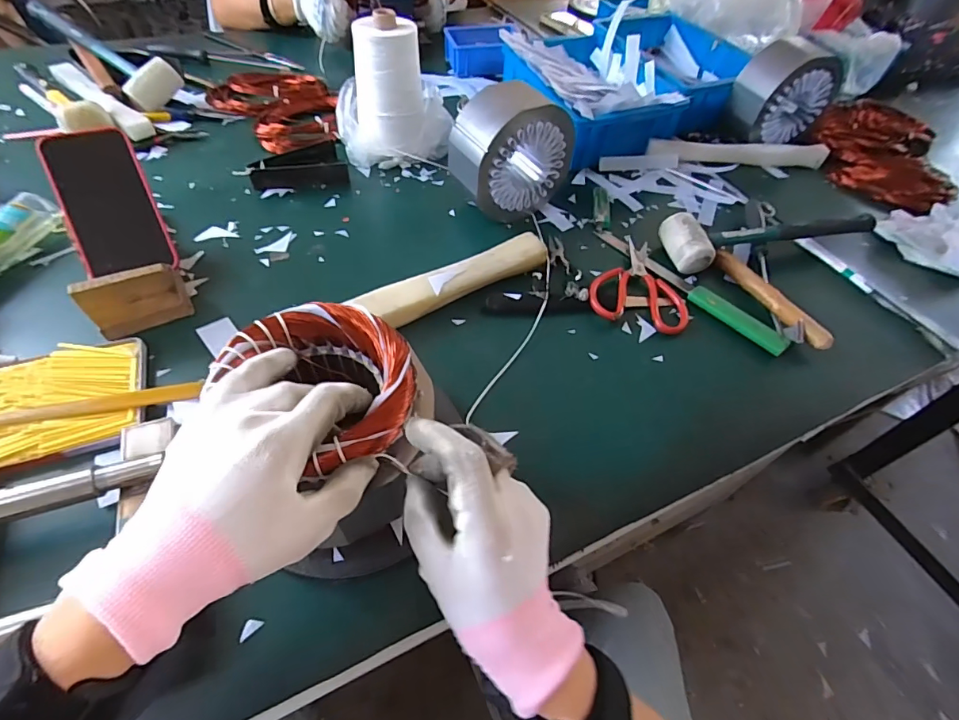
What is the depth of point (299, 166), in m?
0.66
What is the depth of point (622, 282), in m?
0.57
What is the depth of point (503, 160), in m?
0.57
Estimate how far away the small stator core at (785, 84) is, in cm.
73.4
